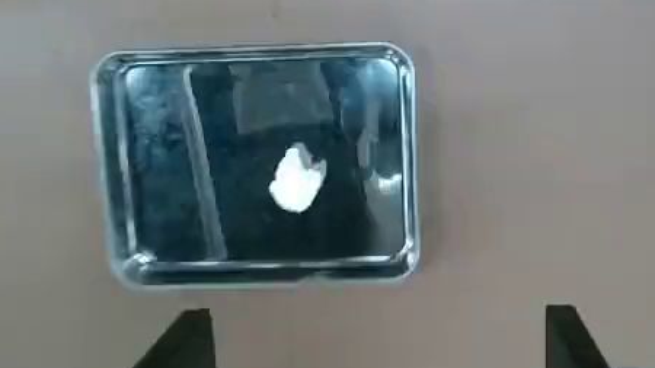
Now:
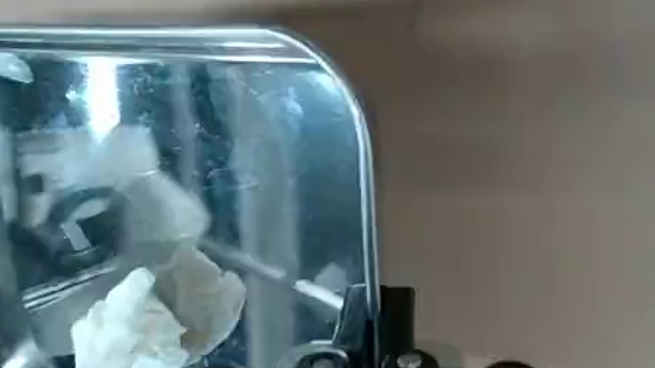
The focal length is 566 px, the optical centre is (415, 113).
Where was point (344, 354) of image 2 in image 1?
on the gripper
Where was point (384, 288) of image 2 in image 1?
on the gripper
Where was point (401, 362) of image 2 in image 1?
on the gripper
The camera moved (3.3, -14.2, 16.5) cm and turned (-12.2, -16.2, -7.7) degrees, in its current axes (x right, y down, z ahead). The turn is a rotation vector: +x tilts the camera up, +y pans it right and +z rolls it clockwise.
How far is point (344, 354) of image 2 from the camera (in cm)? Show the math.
Match in image 1: it moves with the camera, so can't triangulate
Depth ≈ 11.2 cm
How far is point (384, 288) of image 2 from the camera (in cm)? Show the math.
Match in image 1: it moves with the camera, so can't triangulate
Depth ≈ 14.4 cm
